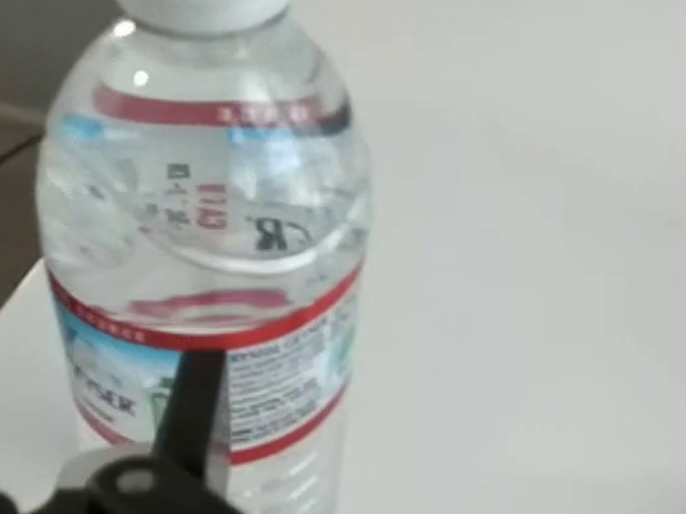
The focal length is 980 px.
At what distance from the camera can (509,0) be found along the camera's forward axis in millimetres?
547

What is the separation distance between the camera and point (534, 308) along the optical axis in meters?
0.371

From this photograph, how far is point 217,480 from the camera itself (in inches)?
5.30

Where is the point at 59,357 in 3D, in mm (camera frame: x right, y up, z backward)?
(-99, -35, -338)

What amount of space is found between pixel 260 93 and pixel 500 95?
1.091ft

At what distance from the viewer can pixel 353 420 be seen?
32.8 centimetres

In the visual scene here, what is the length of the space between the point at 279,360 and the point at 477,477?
6.03 inches

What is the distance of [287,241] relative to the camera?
16.9 centimetres

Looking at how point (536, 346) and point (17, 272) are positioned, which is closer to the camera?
point (536, 346)

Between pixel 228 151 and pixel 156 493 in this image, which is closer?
pixel 156 493

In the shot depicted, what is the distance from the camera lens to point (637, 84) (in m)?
0.491

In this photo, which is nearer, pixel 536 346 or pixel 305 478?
pixel 305 478

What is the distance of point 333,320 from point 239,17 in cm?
6.2

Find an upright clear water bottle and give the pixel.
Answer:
[205,181]

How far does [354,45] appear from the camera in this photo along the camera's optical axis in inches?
19.74

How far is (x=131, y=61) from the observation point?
0.158m

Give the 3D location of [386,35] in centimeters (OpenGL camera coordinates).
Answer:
(2.3, 11.6, -51.0)

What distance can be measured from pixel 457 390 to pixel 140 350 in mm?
184
